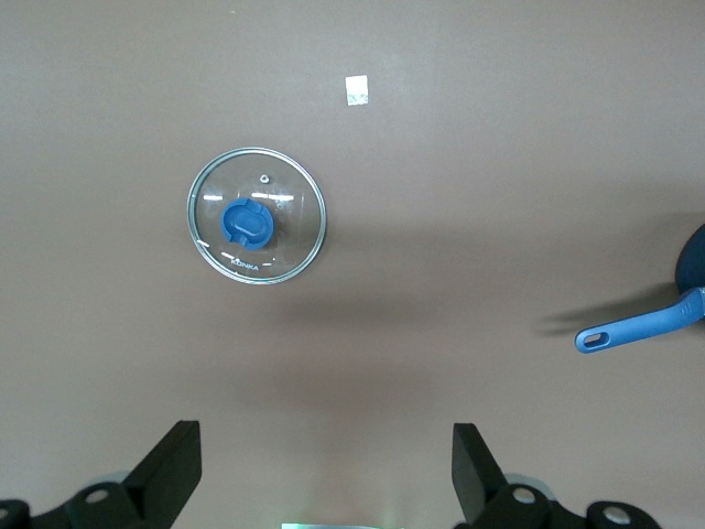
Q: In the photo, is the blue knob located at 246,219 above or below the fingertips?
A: The blue knob located at 246,219 appears above the fingertips in the photo.
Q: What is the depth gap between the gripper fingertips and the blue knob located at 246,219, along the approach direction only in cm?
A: 32.6 centimetres from the fingertips.
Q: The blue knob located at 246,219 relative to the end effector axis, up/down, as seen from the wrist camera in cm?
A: Offset is 9.0 centimetres up.
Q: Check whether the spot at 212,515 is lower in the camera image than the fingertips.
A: Yes.
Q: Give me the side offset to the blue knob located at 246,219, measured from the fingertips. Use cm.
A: I'd say 11.4 centimetres to the left.
